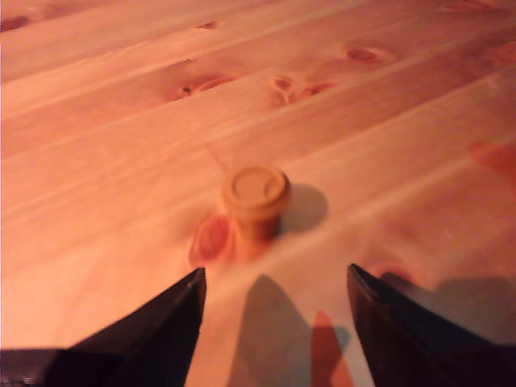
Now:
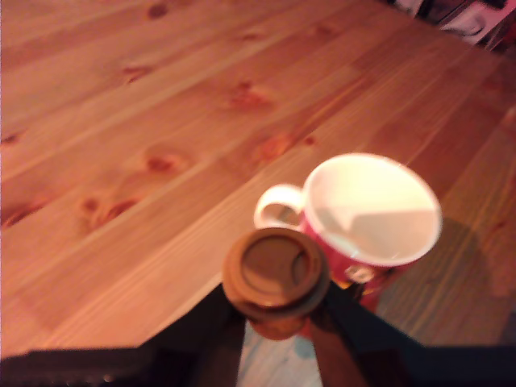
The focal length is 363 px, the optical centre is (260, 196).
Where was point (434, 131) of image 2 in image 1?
out of view
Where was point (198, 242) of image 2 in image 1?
[413, 131]
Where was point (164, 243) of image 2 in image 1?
[368, 127]
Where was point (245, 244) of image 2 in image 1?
moved
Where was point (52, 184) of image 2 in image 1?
[245, 62]
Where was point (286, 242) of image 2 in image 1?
moved
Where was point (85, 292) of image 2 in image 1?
[274, 157]
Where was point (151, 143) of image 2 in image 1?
[351, 37]
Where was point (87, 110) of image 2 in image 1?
[283, 8]
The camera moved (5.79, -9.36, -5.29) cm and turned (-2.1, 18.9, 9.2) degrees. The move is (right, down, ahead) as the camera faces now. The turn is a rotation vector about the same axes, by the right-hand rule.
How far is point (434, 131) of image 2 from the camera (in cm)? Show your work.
Match in image 1: out of view, so can't triangulate
Depth: about 41.4 cm
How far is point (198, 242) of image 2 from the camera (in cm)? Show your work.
Match in image 1: (413, 131)
Lens distortion: small
Corrected for the turn = (413, 131) rotated by (2.1, -18.9, -9.2) degrees = (274, 109)
Disparity in y = 109 - 242 = -133 px
Pixels from centre = 109 - 196 = -87 px
Depth = (focal length * move down - pixels from centre * move ahead) / disparity = (363 * (-9.36) - (-87) * (-5.29)) / (-133) = (-3397.68 - 460.23) / (-133) = -3857.91 / (-133) = 29.0 cm
